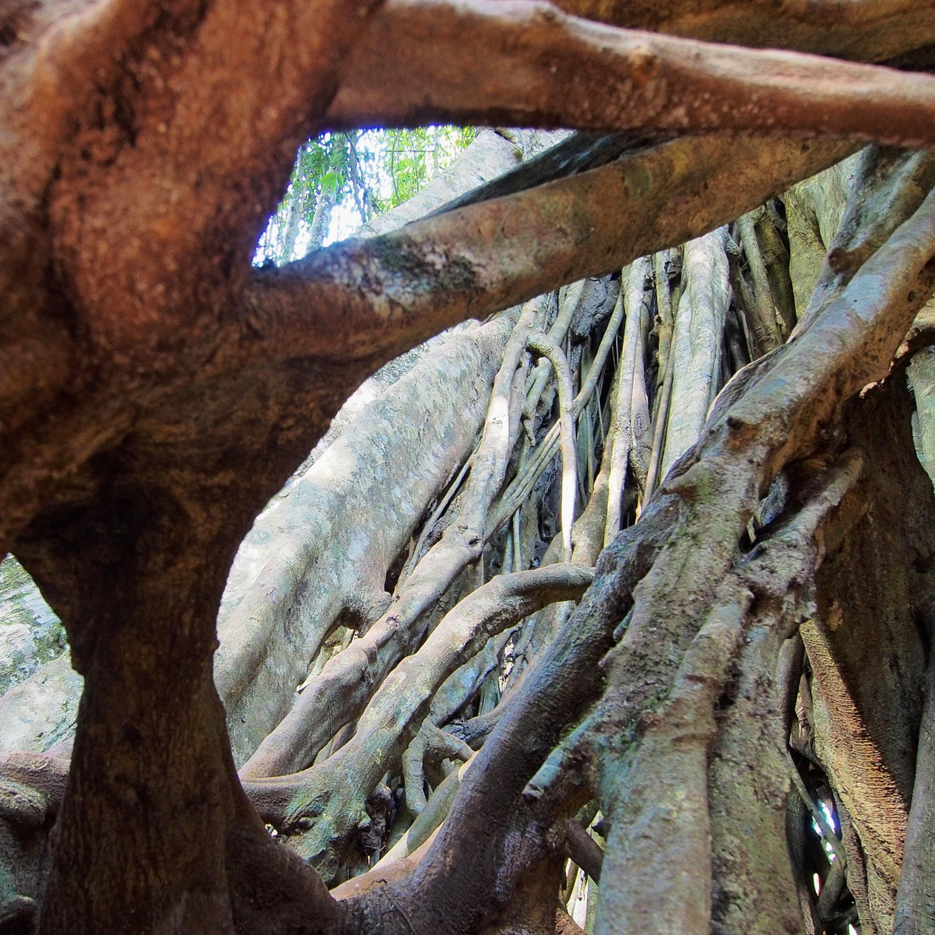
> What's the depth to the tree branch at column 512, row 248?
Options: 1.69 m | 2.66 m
1.69 m
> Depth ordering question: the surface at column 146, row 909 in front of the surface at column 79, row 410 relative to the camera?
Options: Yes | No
No
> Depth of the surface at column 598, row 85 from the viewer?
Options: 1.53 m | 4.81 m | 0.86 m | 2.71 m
1.53 m
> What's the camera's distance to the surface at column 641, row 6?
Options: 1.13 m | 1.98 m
1.98 m
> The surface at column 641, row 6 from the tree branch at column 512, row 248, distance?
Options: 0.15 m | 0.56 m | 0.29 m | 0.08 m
0.56 m
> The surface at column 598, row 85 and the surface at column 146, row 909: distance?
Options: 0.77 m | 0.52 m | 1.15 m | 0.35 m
1.15 m
